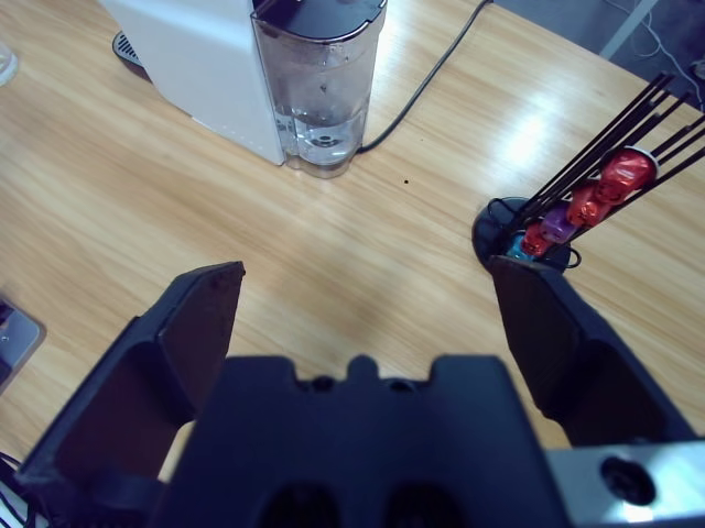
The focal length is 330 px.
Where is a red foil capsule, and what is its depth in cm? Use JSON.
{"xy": [630, 169], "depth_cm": 21.3}
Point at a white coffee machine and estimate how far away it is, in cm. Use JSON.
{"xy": [272, 74], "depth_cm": 26.1}
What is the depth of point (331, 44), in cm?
22.3
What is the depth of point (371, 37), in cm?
24.6
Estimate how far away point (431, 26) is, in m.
0.466
